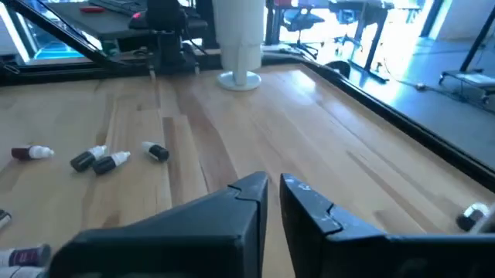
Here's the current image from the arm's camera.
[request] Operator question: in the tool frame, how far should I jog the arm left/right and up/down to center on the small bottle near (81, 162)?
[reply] left: 9.4 inches and down: 3.5 inches
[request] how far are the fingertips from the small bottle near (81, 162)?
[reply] 12.8 inches
